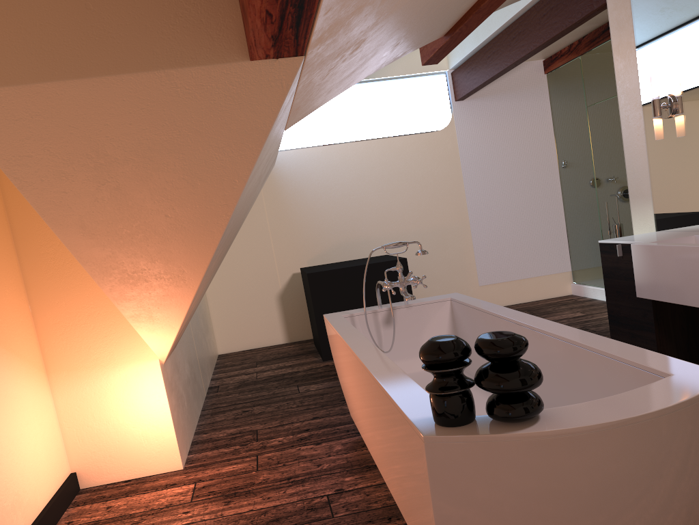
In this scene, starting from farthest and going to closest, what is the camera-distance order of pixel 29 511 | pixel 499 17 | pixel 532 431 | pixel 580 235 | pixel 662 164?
pixel 580 235 > pixel 499 17 > pixel 662 164 > pixel 29 511 > pixel 532 431

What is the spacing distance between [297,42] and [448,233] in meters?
5.19

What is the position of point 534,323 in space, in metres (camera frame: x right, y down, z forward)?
(0.73, 0.15, 2.40)

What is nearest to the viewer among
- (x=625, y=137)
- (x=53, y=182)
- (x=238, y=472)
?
(x=53, y=182)

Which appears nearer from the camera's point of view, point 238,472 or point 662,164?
point 238,472

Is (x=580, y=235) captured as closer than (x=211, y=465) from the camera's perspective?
No

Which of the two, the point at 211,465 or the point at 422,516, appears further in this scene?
the point at 211,465

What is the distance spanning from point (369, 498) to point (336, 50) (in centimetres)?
180

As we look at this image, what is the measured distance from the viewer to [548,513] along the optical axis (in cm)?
141

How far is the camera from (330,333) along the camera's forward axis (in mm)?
3214

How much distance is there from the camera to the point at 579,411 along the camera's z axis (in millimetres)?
1403

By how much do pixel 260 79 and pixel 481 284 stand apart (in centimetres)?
530

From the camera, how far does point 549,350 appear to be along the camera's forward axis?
7.39 ft

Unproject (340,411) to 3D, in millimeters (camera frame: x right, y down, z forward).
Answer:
(-57, 777, 3762)

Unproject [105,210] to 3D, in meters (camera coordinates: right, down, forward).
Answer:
(-0.73, -0.23, 1.80)

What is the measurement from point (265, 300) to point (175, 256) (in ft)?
13.2

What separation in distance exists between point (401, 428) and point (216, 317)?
15.3 ft

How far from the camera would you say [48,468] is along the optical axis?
9.32 feet

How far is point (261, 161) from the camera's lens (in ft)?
6.39

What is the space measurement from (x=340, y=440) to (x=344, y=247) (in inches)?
125

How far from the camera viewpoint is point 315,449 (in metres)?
3.21

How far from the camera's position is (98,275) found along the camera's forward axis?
7.08ft

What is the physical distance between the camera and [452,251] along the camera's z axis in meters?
6.39
